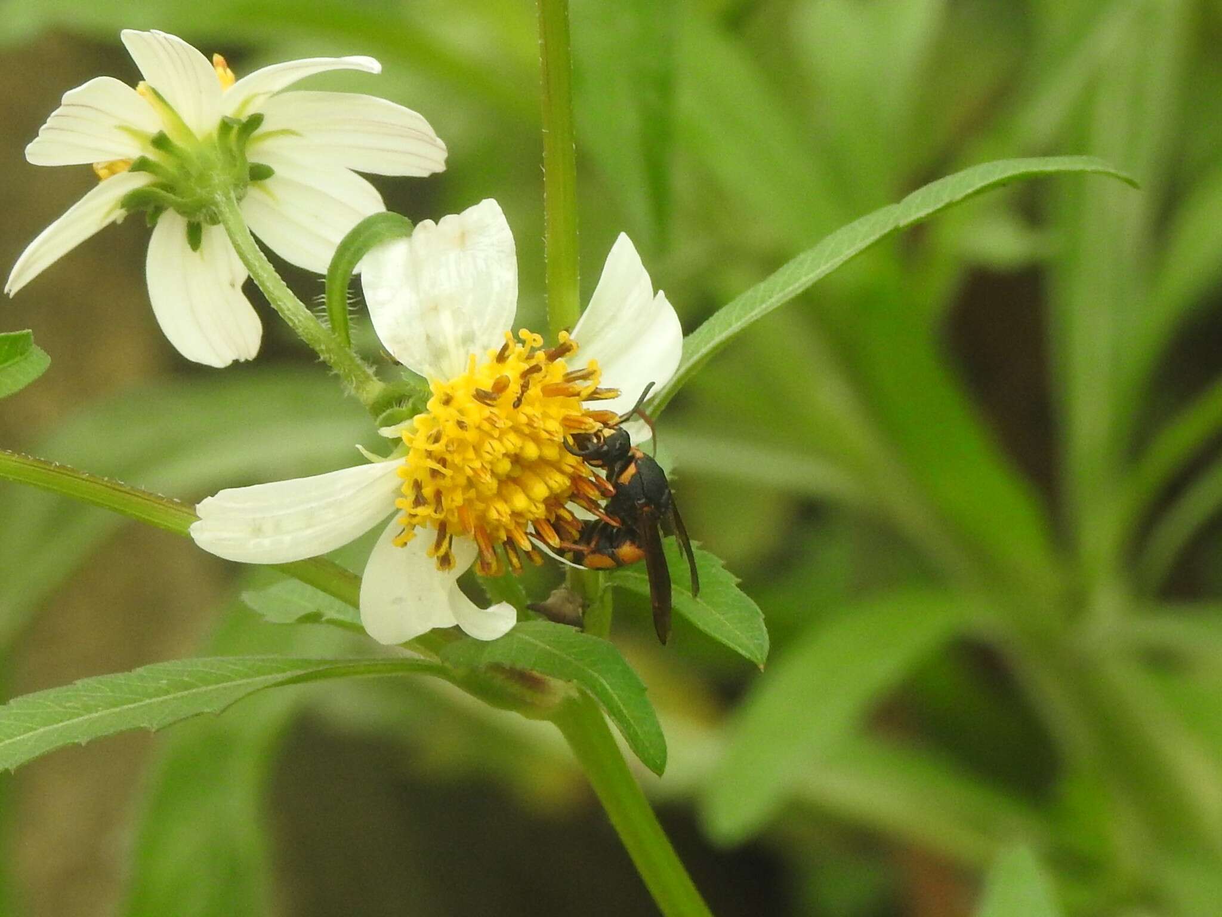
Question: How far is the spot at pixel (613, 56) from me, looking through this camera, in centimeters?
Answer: 15.5 cm

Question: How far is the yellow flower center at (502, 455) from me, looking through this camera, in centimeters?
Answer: 11.6 cm

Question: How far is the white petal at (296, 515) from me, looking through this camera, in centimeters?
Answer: 11.1 cm

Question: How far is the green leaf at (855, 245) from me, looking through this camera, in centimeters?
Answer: 11.7 cm

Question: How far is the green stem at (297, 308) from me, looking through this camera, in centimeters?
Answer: 11.1 cm

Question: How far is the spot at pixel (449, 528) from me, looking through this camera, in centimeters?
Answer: 11.5 cm

